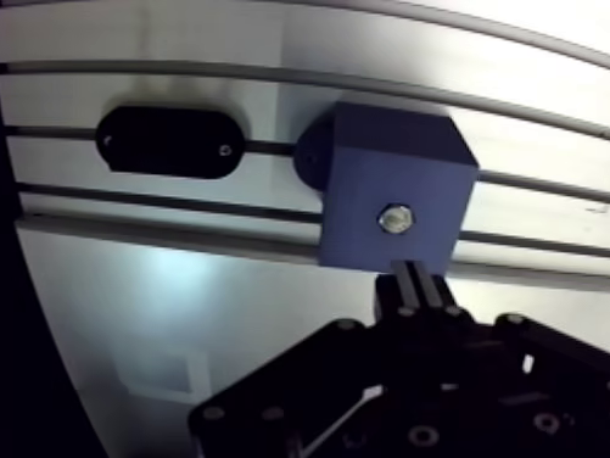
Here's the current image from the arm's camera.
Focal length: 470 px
Input: the surface at column 233, row 358 vs the surface at column 419, row 38, which is further away
Answer in JSON.
Output: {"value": "surface at column 233, row 358"}
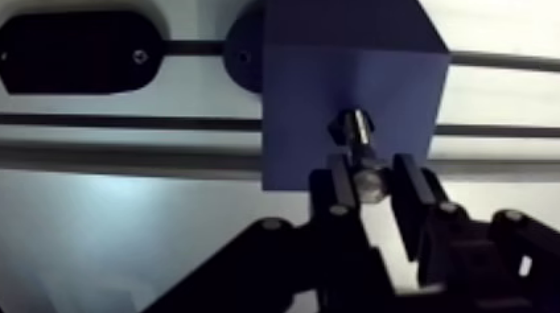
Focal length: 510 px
Input: the surface at column 208, row 53 vs the surface at column 303, row 185, which is further away
Answer in JSON.
Output: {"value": "surface at column 208, row 53"}
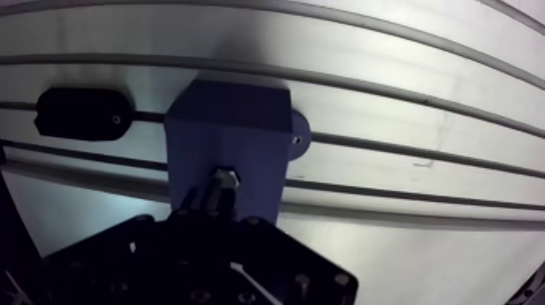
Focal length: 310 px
Input: the surface at column 268, row 119 vs the surface at column 19, row 124, which is further away
Answer in JSON.
Output: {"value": "surface at column 19, row 124"}
